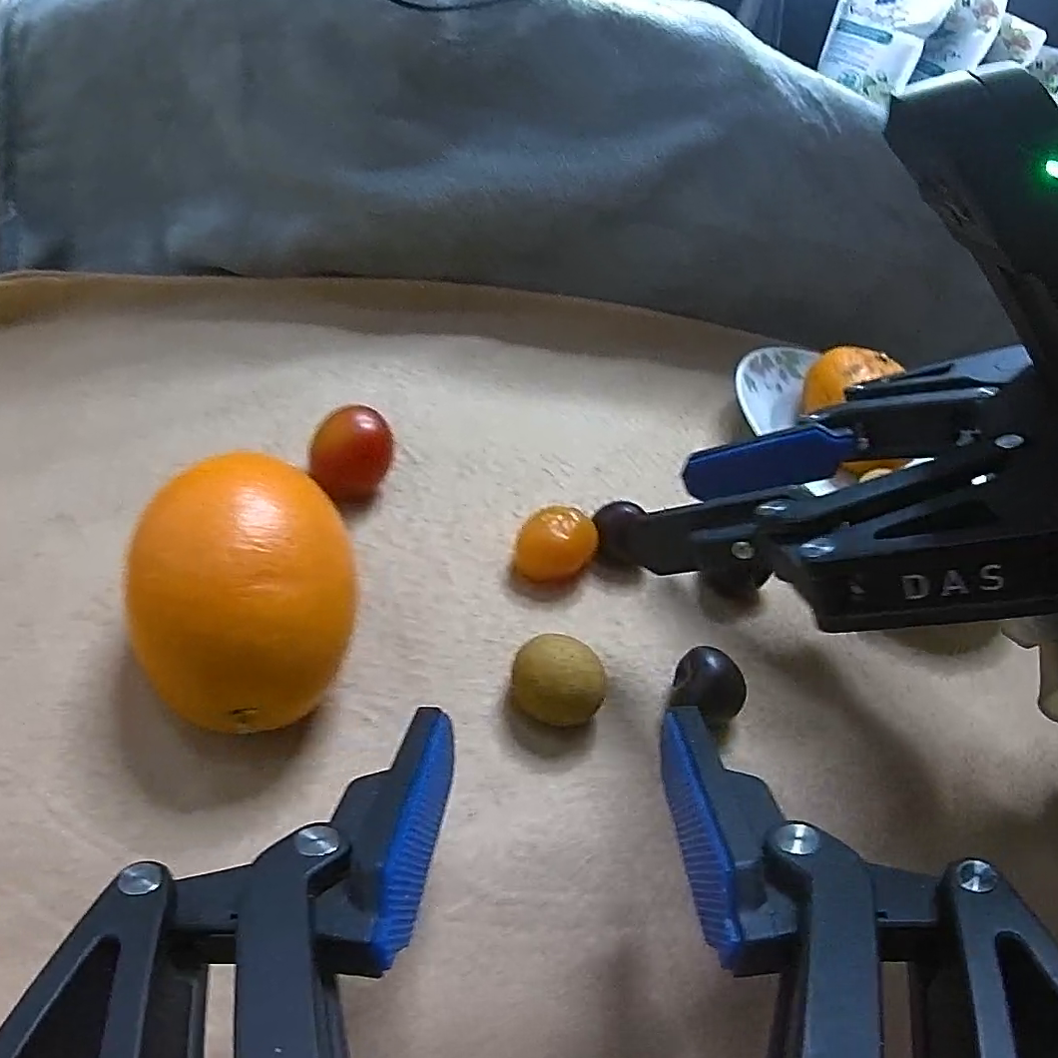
Input: Which is further into the scene, the small tan round fruit located at column 556, row 679 or the red cherry tomato located at column 350, row 449? Answer in JSON.
Output: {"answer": "red cherry tomato"}
Input: Can you estimate how wide the small tan round fruit located at column 556, row 679 actually is, in mm? No need to be exact. Answer in JSON.
Output: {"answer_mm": 26}
Input: Please determine how far apart the red cherry tomato located at column 350, row 449 and the small tan round fruit located at column 556, row 679 are. (Unit: mm) No need to be exact. Answer in JSON.
Output: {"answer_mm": 103}
